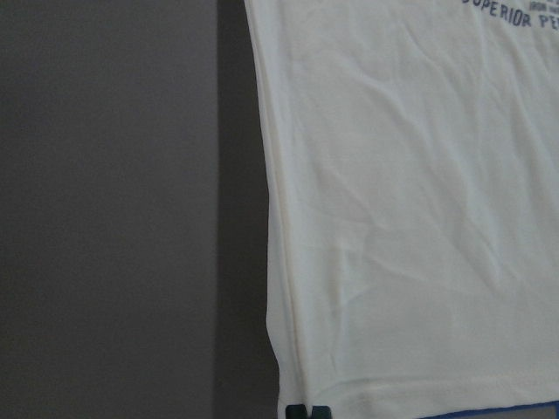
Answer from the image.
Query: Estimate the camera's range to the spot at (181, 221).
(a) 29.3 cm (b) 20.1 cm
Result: (b)
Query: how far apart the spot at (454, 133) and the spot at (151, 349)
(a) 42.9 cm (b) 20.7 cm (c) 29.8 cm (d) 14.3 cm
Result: (b)
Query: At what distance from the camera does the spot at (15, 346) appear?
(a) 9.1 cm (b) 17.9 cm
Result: (b)
